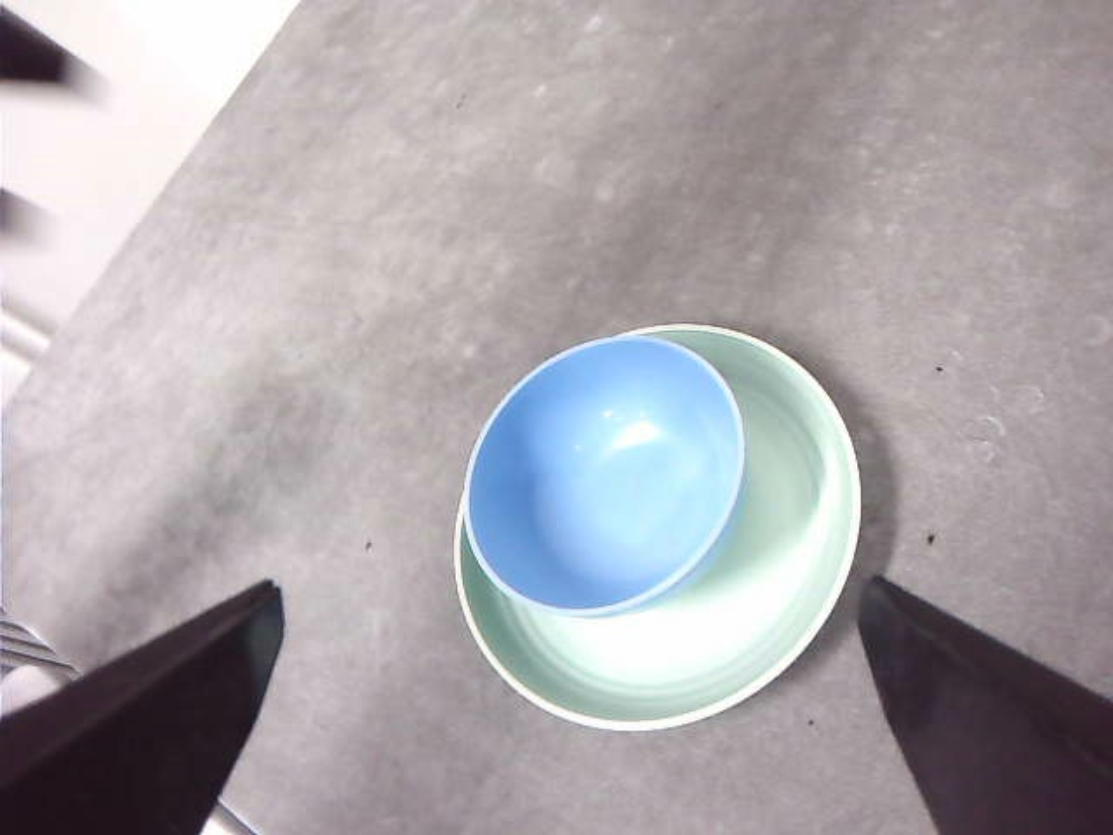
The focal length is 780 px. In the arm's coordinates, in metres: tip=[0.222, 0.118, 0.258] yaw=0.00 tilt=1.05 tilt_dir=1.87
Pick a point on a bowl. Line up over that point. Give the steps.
Bowl: at (600, 474)
Spot straight below the gripper: (857, 815)
Offset right in the picture ≈ -0.095 m
Offset up in the picture ≈ 0.162 m
Picture right, in the arm's axes = (cos(yaw), sin(yaw)) = (cos(0.00), sin(0.00)) = (1.000, 0.000)
Picture up, in the arm's axes = (-sin(yaw), cos(yaw)) = (0.000, 1.000)
Move = offset right · picture right + offset up · picture up = -0.095 · (1.000, 0.000) + 0.162 · (0.000, 1.000) = (-0.095, 0.162) m
Target = tip + move = (0.222, 0.118) + (-0.095, 0.162) = (0.127, 0.280) m
Length of the move = √((-0.095)² + 0.162²) = 0.188 m
Lined up to begin with (within 0.02 m)? 0.188 ≥ 0.02, so no
